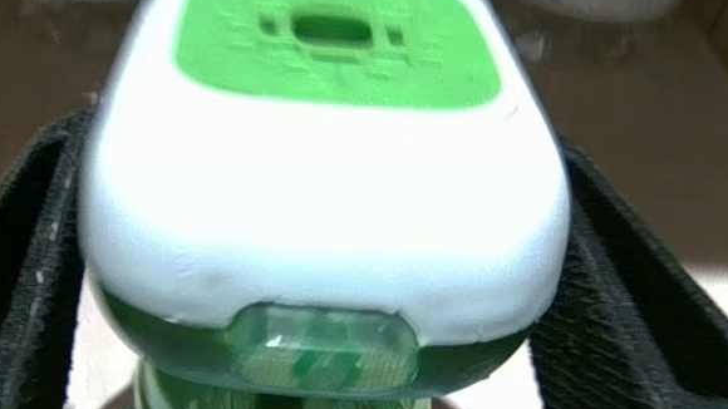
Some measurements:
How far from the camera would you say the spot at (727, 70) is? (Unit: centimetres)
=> The spot at (727, 70) sits 28.0cm from the camera.
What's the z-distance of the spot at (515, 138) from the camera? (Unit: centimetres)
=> The spot at (515, 138) appears at a camera distance of 8.6cm.
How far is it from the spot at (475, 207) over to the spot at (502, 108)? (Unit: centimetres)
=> The 3D distance between the spot at (475, 207) and the spot at (502, 108) comes to 1.3cm.
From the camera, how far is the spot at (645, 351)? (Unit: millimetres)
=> The camera sees the spot at (645, 351) at a depth of 84mm.
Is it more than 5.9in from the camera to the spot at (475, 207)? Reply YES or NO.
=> NO
